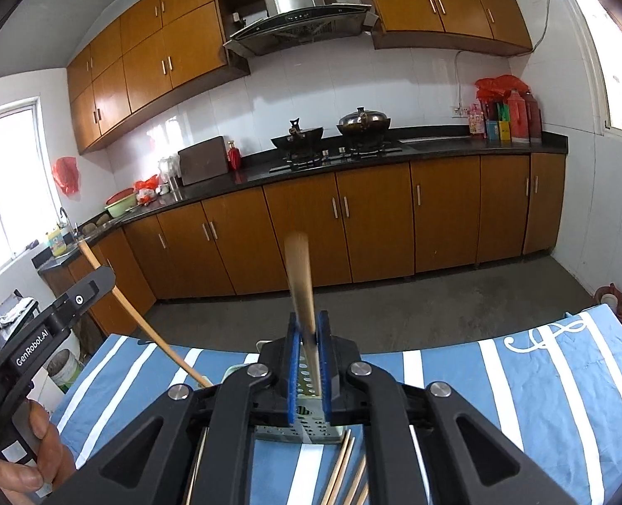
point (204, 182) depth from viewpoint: 67 inches
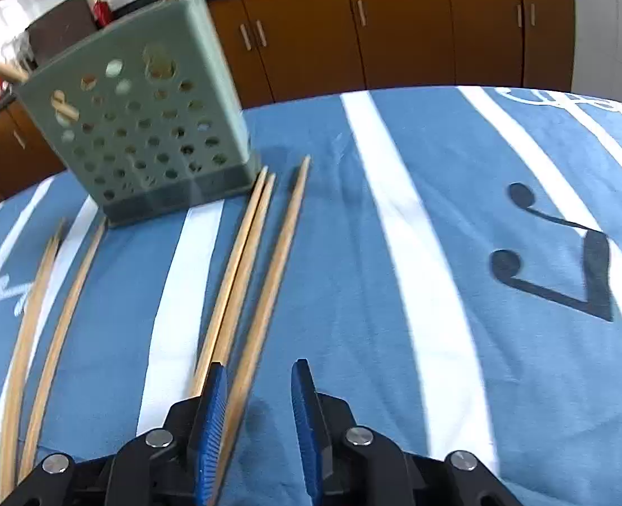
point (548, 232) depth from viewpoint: 7 inches
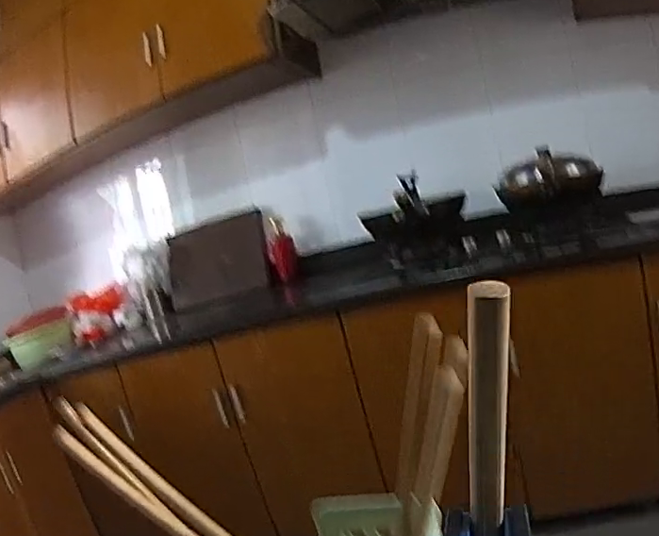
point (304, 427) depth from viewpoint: 62 inches
